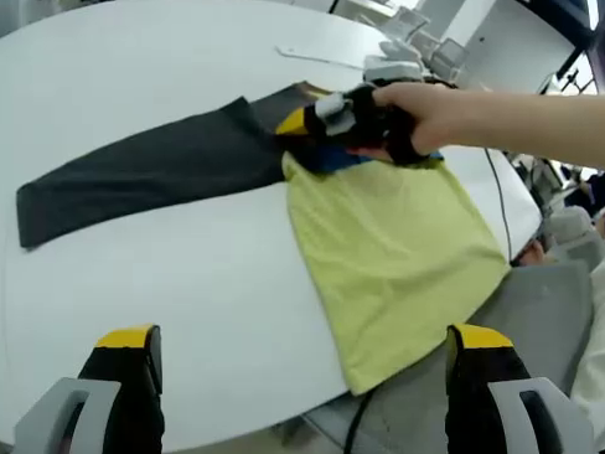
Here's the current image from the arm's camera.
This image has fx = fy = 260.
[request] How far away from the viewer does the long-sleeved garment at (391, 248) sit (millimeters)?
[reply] Somewhere near 290 millimetres.
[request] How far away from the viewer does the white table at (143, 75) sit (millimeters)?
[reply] Somewhere near 314 millimetres.
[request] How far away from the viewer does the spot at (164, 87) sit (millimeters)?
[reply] Somewhere near 313 millimetres.
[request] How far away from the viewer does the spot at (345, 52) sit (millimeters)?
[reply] Somewhere near 618 millimetres.
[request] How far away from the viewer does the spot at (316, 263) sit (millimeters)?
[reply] Somewhere near 250 millimetres.
